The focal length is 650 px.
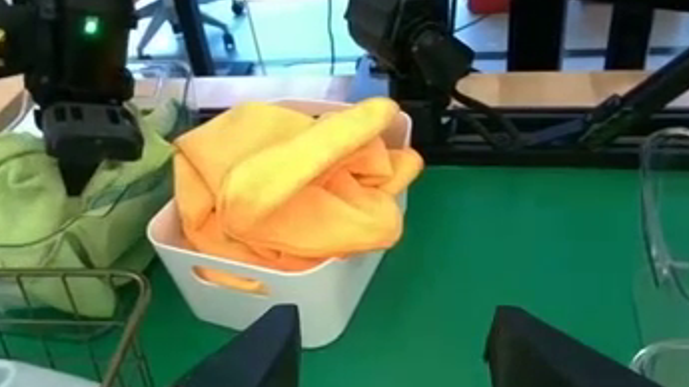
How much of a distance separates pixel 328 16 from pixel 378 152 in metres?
2.574

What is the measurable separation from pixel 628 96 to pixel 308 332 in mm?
321

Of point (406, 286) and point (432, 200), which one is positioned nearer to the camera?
point (406, 286)

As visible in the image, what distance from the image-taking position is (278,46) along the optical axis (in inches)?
109.55

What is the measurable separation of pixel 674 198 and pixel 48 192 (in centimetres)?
47.4

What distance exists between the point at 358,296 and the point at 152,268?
0.178 metres

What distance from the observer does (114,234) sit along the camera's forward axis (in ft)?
1.479

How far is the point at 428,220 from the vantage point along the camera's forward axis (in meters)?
0.536

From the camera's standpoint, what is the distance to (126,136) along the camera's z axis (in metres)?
0.373

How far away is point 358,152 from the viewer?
1.467 ft

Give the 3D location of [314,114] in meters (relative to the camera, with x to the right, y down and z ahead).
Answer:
(-0.026, -0.065, 0.545)

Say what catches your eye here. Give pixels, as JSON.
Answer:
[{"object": "white tray", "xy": [270, 302]}]

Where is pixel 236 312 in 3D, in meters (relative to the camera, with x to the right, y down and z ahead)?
(-0.075, 0.083, 0.442)

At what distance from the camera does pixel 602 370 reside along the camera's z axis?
0.080 meters

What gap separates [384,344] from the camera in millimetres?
438

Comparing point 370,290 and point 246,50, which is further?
point 246,50

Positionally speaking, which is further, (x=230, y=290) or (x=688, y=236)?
(x=688, y=236)

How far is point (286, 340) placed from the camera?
0.290ft
